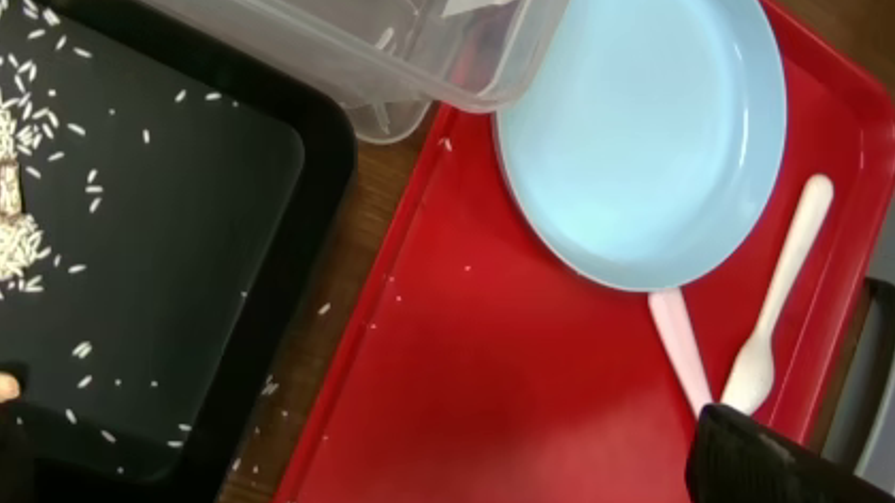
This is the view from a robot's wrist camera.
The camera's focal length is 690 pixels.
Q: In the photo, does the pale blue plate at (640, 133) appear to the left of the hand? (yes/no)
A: No
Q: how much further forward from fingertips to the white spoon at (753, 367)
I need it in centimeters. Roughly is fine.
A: 24 centimeters
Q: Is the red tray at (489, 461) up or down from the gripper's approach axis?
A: Down
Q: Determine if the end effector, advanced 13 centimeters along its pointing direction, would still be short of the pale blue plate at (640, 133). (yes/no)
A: Yes
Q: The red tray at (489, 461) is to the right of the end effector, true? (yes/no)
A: Yes
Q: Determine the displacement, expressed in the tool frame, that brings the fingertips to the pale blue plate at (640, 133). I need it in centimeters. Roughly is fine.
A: 15 centimeters right, then 6 centimeters down, then 28 centimeters forward
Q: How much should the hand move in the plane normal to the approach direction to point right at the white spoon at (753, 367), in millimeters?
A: 226 millimeters right, then 190 millimeters down
